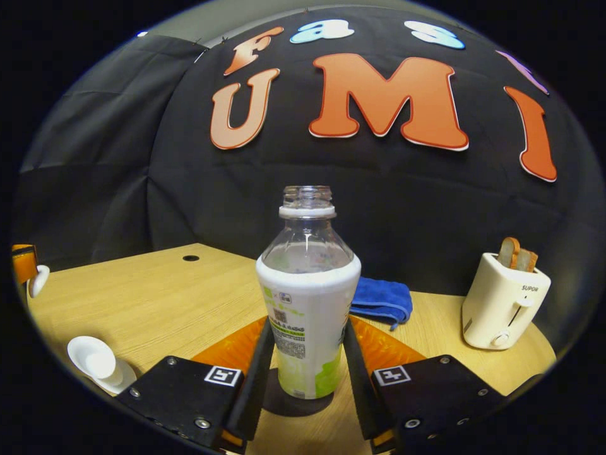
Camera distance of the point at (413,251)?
374 millimetres
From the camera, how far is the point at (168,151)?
653 millimetres
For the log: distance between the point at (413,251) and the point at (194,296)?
452 millimetres
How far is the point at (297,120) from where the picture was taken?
418 millimetres
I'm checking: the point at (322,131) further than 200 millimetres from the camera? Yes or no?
Yes
